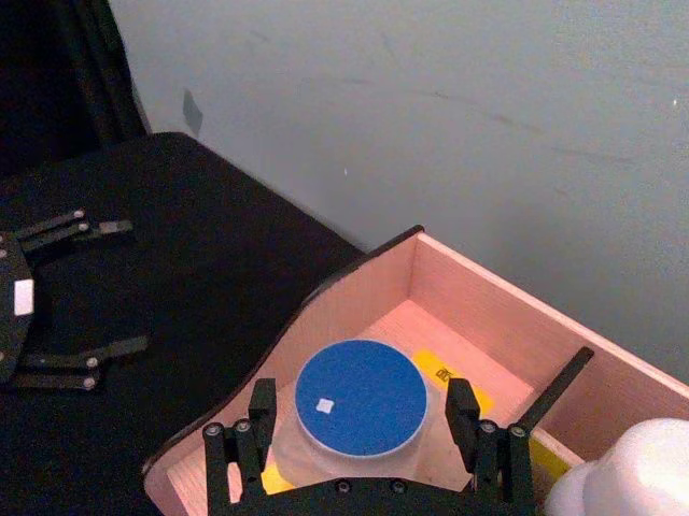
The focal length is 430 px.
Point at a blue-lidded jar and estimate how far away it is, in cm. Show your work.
Location: (360, 400)
Endpoints: (294, 401), (420, 437)
Size in pixels = sqrt((420 - 294)^2 + (437 - 401)^2) = 131 px
True size ≈ 5.0 cm
Distance from the camera = focal length * true size / size in pixels = 430 * 5.0 / 131 = 16.4 cm
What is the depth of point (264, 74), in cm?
45.1
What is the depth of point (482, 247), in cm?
34.0
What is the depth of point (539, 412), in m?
0.17
